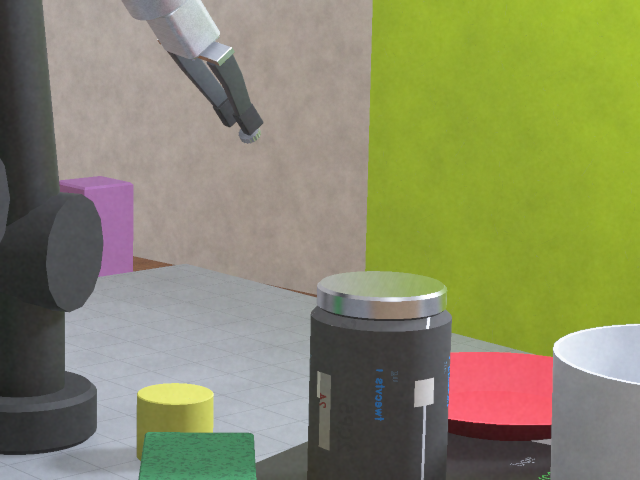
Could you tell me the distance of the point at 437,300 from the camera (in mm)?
1126

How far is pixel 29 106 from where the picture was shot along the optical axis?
46.97 inches

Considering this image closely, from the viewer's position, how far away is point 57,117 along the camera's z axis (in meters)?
5.439

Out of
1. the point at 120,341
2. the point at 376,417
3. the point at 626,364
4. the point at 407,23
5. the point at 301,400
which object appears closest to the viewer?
the point at 376,417

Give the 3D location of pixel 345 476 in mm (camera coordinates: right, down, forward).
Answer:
(16, 147, 1130)

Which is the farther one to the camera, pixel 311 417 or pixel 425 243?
pixel 425 243

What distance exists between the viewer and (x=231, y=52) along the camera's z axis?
4.941 feet

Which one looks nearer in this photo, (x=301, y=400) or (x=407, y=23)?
(x=301, y=400)

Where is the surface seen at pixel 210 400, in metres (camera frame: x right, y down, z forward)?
(-0.073, 0.107, 1.216)

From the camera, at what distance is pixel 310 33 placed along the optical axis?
4744mm

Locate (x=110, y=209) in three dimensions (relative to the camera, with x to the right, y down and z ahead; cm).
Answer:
(-37.1, -5.4, 323.3)

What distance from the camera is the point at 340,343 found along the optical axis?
3.667 ft

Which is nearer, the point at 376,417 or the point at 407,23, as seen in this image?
the point at 376,417

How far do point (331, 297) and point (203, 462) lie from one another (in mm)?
127

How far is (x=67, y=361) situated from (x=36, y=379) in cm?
23.2

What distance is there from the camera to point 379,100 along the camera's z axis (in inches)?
79.34

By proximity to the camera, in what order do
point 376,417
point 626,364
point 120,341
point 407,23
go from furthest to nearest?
point 407,23 > point 120,341 > point 626,364 > point 376,417

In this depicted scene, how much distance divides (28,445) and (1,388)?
4.5 centimetres

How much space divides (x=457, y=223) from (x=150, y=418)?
0.798 metres

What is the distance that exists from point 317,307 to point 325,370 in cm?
4.3

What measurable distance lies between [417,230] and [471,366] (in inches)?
23.03

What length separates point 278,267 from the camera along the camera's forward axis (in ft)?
16.158

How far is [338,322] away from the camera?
1119mm
